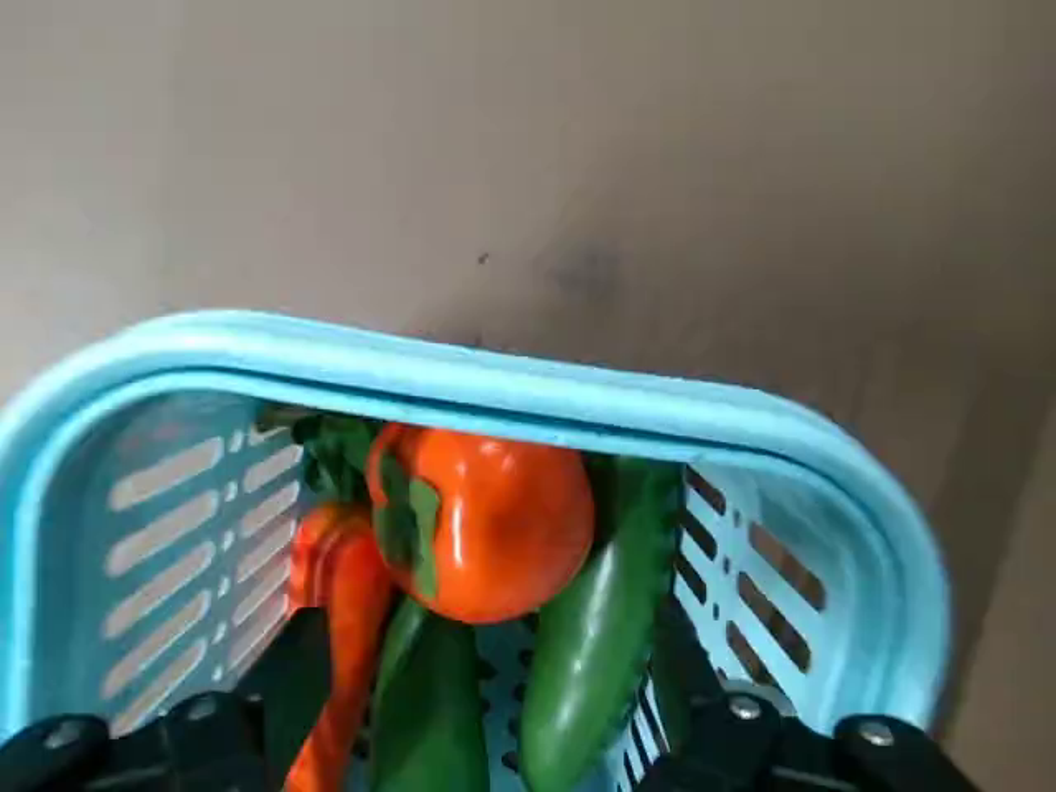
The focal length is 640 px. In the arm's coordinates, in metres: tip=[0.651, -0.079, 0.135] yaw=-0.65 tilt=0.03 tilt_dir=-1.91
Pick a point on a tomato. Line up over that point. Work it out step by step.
Tomato: pixel (504, 535)
Spot straight below the gripper: (501, 555)
Offset right in the picture ≈ 0.001 m
Offset up in the picture ≈ 0.006 m
Picture right, in the arm's axes = (cos(yaw), sin(yaw)) = (cos(-0.65), sin(-0.65)) = (0.796, -0.605)
Picture up, in the arm's axes = (-sin(yaw), cos(yaw)) = (0.605, 0.796)
Move = offset right · picture right + offset up · picture up = 0.001 · (0.796, -0.605) + 0.006 · (0.605, 0.796) = (0.004, 0.004) m
New position = tip + move = (0.651, -0.079) + (0.004, 0.004) = (0.655, -0.075) m
Distance to move = √(0.004² + 0.004²) = 0.006 m
Lined up before moving (within 0.02 m)? 0.006 < 0.02, so yes
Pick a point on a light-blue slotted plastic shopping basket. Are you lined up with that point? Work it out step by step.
Light-blue slotted plastic shopping basket: pixel (149, 507)
Spot straight below the gripper: (501, 555)
Offset right in the picture ≈ -0.087 m
Offset up in the picture ≈ 0.027 m
Picture right, in the arm's axes = (cos(yaw), sin(yaw)) = (cos(-0.65), sin(-0.65)) = (0.796, -0.605)
Picture up, in the arm's axes = (-sin(yaw), cos(yaw)) = (0.605, 0.796)
Move = offset right · picture right + offset up · picture up = -0.087 · (0.796, -0.605) + 0.027 · (0.605, 0.796) = (-0.053, 0.074) m
New position = tip + move = (0.651, -0.079) + (-0.053, 0.074) = (0.598, -0.005) m
Distance to move = √((-0.053)² + 0.074²) = 0.091 m
Lined up (within 0.02 m)? 0.091 ≥ 0.02, so no
